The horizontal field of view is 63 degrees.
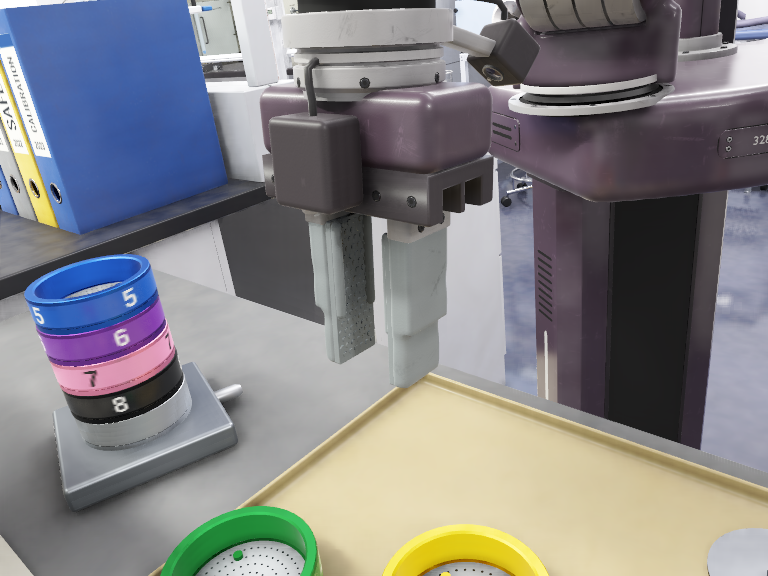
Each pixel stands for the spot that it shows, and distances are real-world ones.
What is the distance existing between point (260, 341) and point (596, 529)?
1.320 ft

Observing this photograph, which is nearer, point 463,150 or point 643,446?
point 463,150

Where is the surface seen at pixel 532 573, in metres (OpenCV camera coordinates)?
(0.079, 0.151, 0.333)

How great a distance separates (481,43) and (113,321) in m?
0.32

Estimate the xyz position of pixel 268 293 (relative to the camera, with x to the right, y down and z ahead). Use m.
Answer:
(-0.306, 0.015, 1.665)

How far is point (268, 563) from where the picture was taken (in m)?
0.38

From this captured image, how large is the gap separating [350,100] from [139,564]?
33.9 cm

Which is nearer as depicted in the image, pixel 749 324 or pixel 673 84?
pixel 673 84

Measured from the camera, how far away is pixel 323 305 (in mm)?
310

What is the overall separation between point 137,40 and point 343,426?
2.487 feet

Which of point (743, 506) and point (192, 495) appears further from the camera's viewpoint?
point (192, 495)

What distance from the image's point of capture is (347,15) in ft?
0.74

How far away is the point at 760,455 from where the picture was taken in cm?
154.1

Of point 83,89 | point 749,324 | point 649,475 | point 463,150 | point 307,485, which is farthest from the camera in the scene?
point 749,324

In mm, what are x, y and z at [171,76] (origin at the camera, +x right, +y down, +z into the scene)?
(-348, -346, 1028)

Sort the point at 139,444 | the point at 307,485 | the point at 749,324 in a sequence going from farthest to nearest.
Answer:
the point at 749,324 > the point at 139,444 > the point at 307,485

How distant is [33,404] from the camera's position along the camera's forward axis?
61.4cm

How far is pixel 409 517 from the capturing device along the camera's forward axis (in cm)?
41.5

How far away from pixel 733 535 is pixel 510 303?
2.10 m

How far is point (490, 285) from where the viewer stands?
176.8 cm

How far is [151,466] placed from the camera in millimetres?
482

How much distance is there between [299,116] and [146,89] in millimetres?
865

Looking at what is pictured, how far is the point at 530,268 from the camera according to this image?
272.1cm
